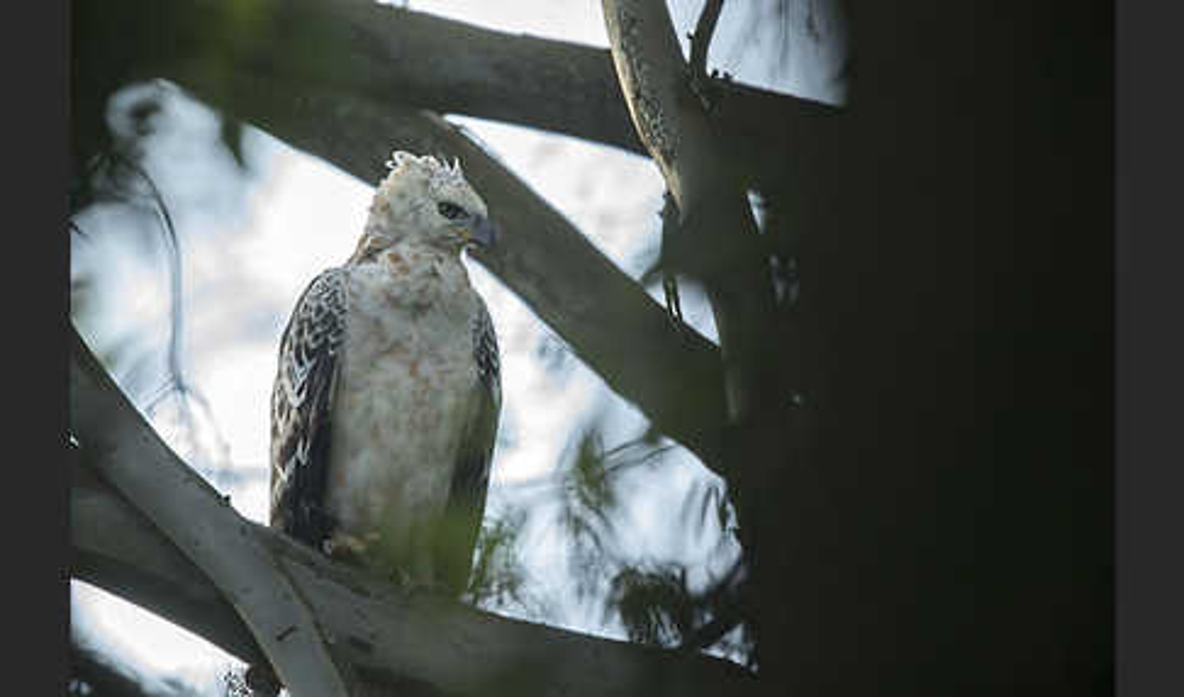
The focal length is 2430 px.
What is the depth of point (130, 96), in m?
2.114
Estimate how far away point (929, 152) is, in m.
2.127
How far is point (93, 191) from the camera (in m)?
2.115
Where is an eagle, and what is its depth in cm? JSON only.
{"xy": [393, 391], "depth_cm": 290.4}
